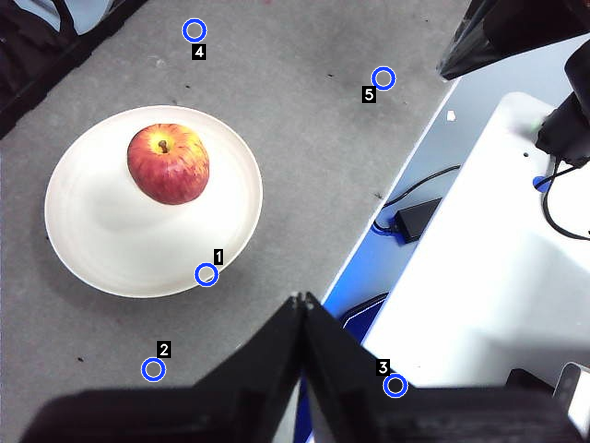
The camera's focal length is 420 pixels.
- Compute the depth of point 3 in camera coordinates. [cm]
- 7.7 cm
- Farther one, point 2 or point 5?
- point 5
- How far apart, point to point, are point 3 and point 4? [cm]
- 52.6 cm
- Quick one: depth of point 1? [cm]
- 38.6 cm
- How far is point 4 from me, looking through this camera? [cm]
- 50.9 cm
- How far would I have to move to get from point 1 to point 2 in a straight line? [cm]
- 9.3 cm
